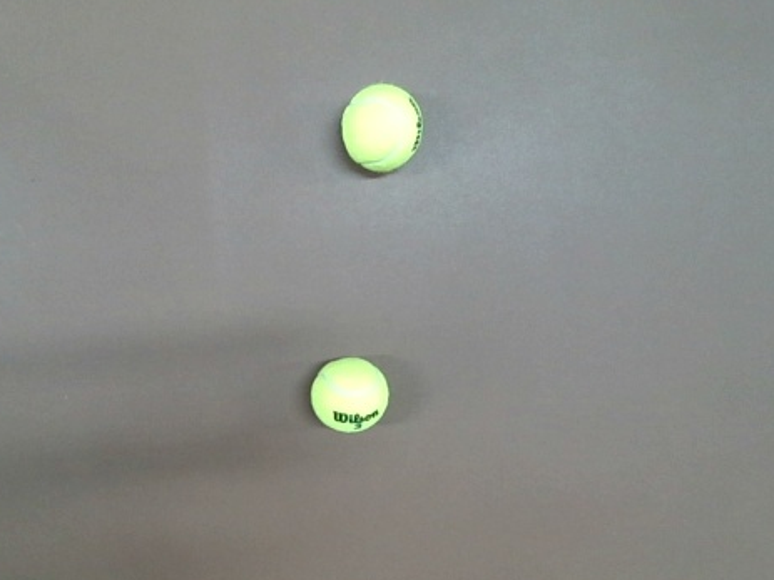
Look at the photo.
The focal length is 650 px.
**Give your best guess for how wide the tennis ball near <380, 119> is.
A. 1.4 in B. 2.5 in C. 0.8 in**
B

